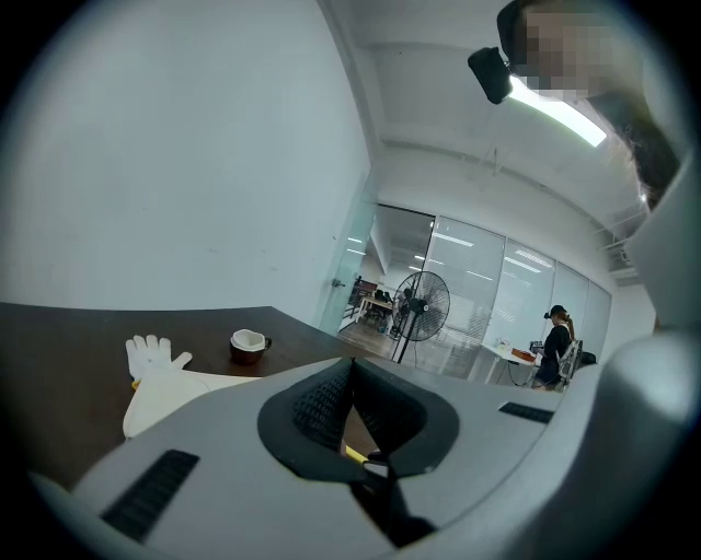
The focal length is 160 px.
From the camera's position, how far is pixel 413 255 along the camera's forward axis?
274.9cm

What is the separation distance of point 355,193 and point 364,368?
198.7cm

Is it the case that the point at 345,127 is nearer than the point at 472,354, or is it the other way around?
the point at 345,127

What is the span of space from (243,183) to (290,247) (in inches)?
20.78

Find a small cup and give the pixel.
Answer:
(250, 346)

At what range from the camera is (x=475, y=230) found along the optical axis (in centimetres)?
222.9

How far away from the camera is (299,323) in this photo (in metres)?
0.921

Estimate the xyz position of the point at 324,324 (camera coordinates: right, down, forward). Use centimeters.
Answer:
(-32.3, 52.3, 192.5)

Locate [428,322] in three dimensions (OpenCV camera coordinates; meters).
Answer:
(0.964, 0.519, 1.928)

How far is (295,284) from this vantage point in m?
1.261

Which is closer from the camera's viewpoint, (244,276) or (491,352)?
(244,276)

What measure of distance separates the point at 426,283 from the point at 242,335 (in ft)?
6.847

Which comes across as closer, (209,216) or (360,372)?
(360,372)

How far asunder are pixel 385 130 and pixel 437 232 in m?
1.988

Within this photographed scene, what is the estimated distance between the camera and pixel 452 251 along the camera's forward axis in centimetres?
232.9

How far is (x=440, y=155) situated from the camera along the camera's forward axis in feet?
7.700

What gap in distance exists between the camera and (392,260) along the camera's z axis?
291.1 cm

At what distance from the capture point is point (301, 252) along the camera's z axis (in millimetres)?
1210

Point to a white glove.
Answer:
(149, 356)
